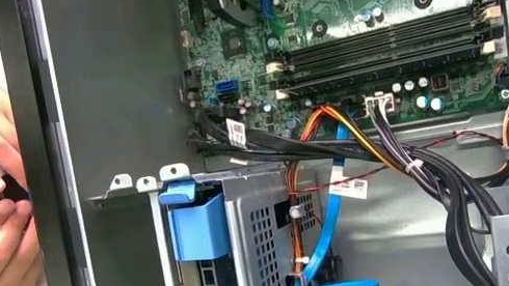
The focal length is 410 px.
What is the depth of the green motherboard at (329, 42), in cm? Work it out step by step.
Physical size ~ 24.5 cm
Edge pixels: (182, 42), (506, 42)
Size in pixels = 506 - 182 = 324 px
Distance from the camera = focal length * physical size / size in pixels = 410 * 24.5 / 324 = 31.0 cm
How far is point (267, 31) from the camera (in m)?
0.32
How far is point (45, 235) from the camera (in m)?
0.21
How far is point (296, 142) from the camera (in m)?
0.25
